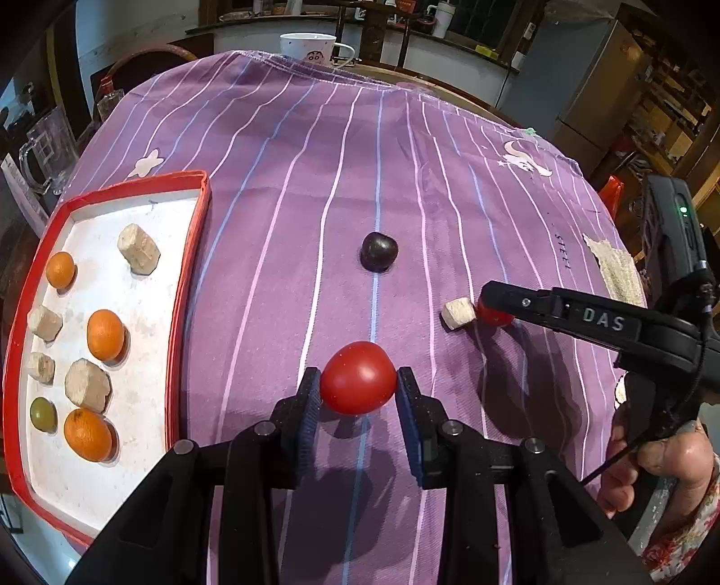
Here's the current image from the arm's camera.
breadth of the dark plum (mm) = 27
breadth of the red tomato (mm) = 33
measured depth of the red-rimmed tray (mm) = 158
measured depth of the dark plum (mm) = 201
